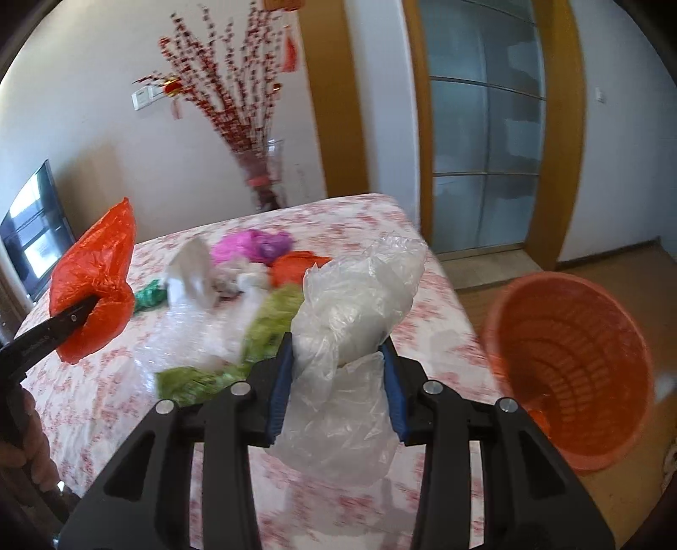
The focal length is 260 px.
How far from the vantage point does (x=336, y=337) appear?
106 millimetres

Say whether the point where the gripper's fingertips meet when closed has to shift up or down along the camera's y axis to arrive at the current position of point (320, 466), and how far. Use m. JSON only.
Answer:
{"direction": "down", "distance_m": 0.043}

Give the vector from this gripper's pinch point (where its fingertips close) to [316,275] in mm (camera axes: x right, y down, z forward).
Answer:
(-12, -37, 7)

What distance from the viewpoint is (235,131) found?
1.615 ft

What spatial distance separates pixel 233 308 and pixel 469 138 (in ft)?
4.467

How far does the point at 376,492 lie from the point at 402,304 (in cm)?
13.7

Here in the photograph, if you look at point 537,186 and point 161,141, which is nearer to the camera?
point 161,141

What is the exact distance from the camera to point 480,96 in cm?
92.6

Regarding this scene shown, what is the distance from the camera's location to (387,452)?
0.316 feet

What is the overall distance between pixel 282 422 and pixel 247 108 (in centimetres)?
61.4

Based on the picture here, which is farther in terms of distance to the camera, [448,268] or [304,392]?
[448,268]

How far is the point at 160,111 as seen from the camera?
0.656 metres

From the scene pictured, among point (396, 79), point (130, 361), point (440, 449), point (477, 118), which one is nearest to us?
point (440, 449)

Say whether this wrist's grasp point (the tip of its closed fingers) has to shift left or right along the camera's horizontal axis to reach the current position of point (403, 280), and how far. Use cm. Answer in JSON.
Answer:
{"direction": "right", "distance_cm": 3.1}

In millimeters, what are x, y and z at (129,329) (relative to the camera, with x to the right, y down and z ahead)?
(-310, 79, 291)

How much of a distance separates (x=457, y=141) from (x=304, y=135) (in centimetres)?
81.1

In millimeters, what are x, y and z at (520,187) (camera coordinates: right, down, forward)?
(1124, -549, 1234)

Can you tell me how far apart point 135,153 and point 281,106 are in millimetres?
640

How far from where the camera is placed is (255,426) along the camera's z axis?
0.062m

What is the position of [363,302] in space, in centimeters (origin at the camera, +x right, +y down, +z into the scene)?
(1.2, 1.1, 11.2)

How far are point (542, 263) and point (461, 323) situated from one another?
165.2 centimetres

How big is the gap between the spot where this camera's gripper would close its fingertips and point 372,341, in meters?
0.025

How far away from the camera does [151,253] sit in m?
0.487

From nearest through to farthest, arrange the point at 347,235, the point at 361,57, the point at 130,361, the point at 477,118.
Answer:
the point at 130,361 → the point at 347,235 → the point at 361,57 → the point at 477,118

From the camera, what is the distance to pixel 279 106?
711 mm

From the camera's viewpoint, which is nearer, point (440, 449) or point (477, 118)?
point (440, 449)

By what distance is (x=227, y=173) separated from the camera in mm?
854
